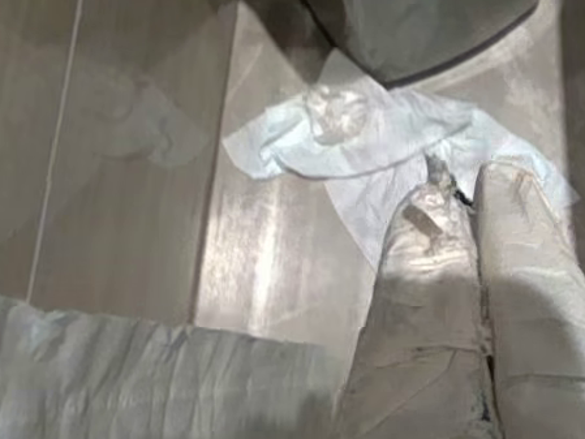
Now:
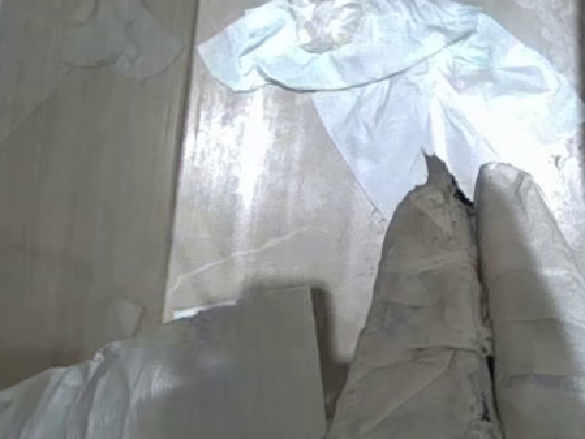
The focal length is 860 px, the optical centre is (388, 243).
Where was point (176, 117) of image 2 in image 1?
[201, 203]
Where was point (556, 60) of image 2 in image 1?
[545, 149]
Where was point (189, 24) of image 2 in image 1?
[215, 120]
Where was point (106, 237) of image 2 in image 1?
[139, 305]
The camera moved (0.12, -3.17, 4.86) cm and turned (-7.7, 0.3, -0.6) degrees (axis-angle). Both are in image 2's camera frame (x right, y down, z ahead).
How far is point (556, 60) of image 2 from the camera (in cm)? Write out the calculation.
Same point in image 1: (545, 149)
Lens distortion: small
Corrected for the turn = (545, 149) rotated by (7.7, -0.3, 0.6) degrees = (546, 31)
Shift in y = 31 - 60 = -29 px
Pixels from centre = 31 - 243 = -212 px
Depth = (focal length · move down - pixels from centre · move ahead) / shift = (860 · (-3.17) - (-212) · 4.86) / (-29) = (-2726.2 - (-1030.32)) / (-29) = -1695.88 / (-29) = 58.5 cm
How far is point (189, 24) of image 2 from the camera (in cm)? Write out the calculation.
Same point in image 1: (215, 120)
Lens distortion: small
Corrected for the turn = (215, 120) rotated by (7.7, -0.3, 0.6) degrees = (207, -3)
Shift in y = -3 - 24 = -27 px
Pixels from centre = -3 - 243 = -246 px
Depth = (focal length · move down - pixels from centre · move ahead) / shift = (860 · (-3.17) - (-246) · 4.86) / (-27) = (-2726.2 - (-1195.56)) / (-27) = -1530.64 / (-27) = 56.7 cm
